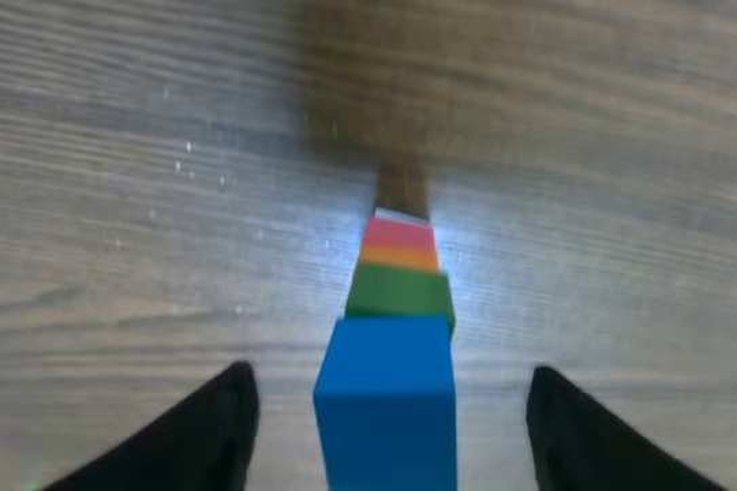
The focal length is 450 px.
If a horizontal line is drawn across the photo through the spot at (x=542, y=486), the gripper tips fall above it.
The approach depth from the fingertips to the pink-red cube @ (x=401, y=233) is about 8.0 centimetres.
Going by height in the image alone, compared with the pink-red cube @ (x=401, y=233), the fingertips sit lower.
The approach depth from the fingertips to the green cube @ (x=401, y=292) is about 3.2 centimetres.
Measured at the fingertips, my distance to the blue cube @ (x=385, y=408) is 1.1 centimetres.
